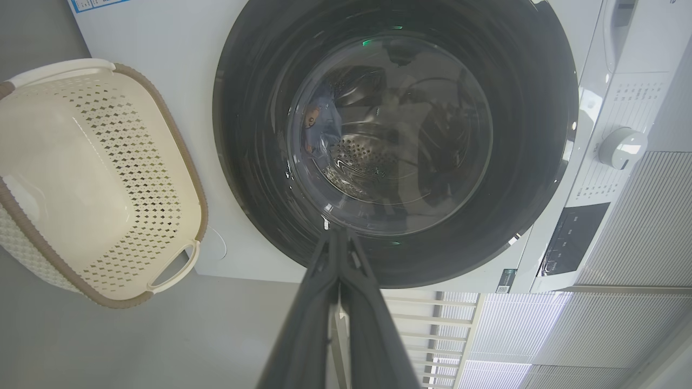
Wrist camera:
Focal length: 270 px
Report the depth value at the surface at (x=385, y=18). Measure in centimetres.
About 30.0 centimetres.

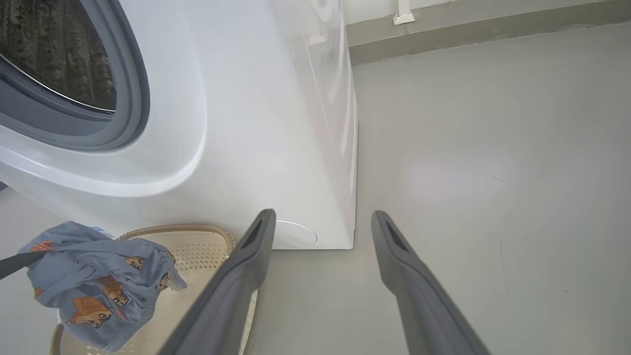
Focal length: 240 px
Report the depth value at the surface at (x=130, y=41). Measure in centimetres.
About 19.1 centimetres.

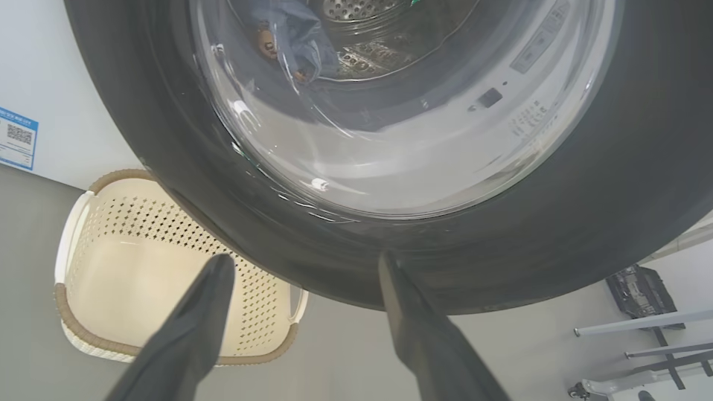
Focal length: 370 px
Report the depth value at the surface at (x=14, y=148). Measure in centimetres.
About 38.8 centimetres.

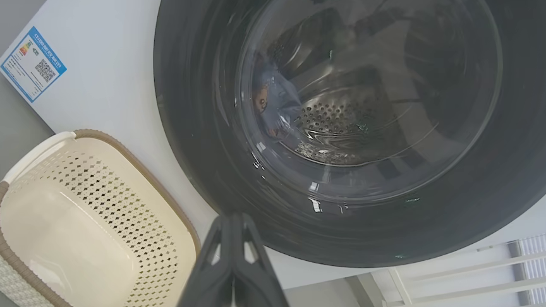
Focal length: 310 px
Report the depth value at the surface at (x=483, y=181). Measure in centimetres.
About 36.5 centimetres.

